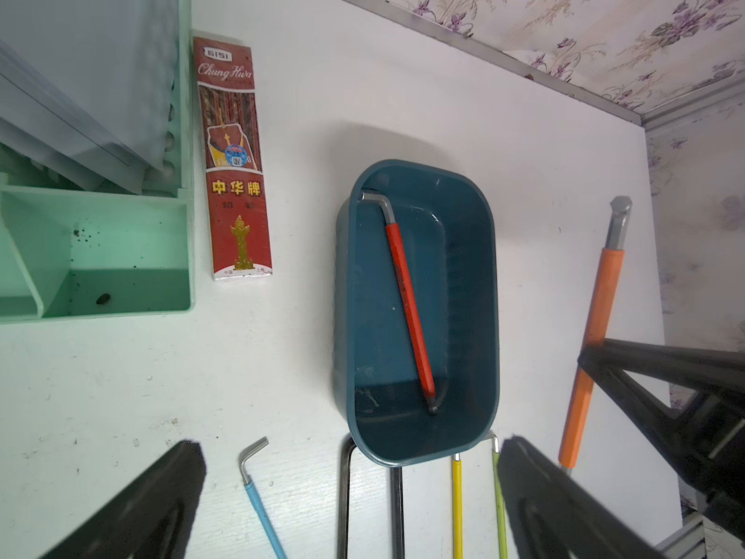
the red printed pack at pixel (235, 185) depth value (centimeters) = 26.8
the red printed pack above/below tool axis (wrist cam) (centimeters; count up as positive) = 3.2
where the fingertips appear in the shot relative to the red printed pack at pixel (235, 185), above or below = below
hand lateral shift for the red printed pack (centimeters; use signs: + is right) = -10.0
